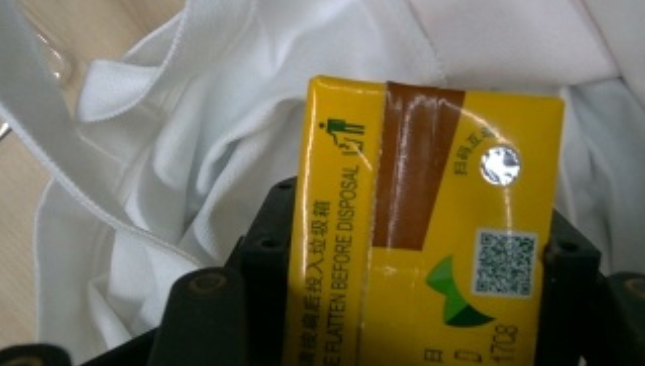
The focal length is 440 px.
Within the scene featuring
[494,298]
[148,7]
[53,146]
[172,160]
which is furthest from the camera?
[148,7]

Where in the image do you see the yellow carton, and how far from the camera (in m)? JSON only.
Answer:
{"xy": [427, 245], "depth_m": 0.071}

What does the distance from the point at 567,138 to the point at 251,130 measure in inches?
4.92

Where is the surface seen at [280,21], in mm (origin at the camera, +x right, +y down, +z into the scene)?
(-16, -62, 169)

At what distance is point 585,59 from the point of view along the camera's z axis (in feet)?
0.52

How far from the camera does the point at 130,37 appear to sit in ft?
0.64

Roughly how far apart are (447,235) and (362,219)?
0.046ft

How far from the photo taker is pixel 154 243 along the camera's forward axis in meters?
0.14

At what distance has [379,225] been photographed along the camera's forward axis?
0.07 meters

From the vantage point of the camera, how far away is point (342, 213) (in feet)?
0.24

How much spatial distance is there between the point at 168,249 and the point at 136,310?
0.04 metres

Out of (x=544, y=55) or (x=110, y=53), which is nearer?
(x=544, y=55)

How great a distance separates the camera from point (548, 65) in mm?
158

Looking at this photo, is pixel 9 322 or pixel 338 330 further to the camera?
pixel 9 322

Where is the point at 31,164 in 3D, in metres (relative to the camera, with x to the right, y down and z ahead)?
(-0.124, -0.008, 0.196)

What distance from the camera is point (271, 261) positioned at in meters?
0.08

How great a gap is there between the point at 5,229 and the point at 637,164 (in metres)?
0.27

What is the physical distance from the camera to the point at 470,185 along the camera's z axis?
0.07 m
